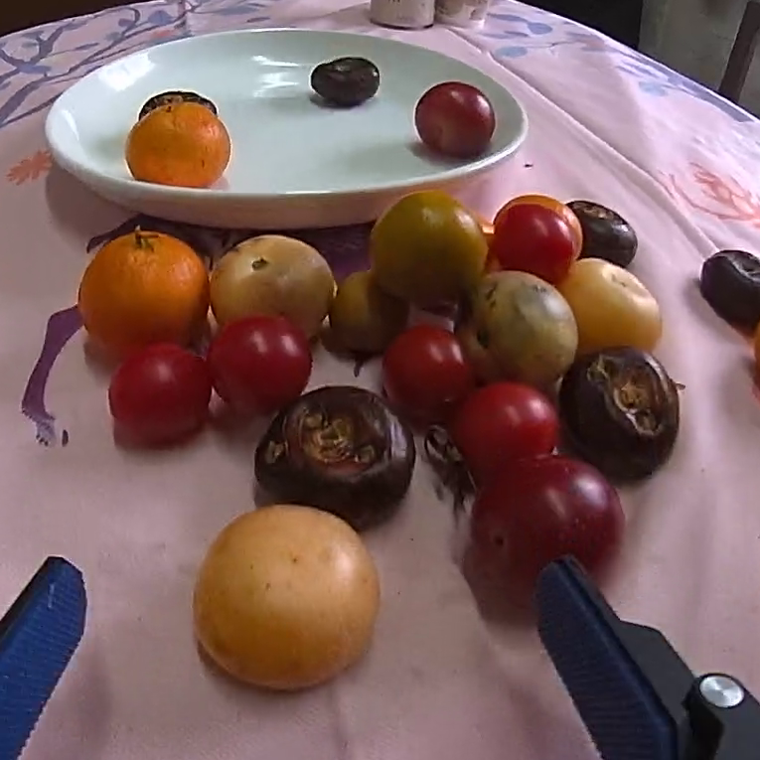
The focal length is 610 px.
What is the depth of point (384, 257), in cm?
18.8
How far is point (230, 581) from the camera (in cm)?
12.5
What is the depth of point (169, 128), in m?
0.24
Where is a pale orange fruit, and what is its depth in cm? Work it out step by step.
Location: (286, 595)
Opposite edges: (196, 578), (377, 619)
Span in pixels = sqrt((377 - 196)**2 + (619 - 578)**2) = 186 px
Actual span ~ 4.1 cm
Distance from the camera = focal length * actual span / span in pixels = 610 * 4.1 / 186 = 13.4 cm
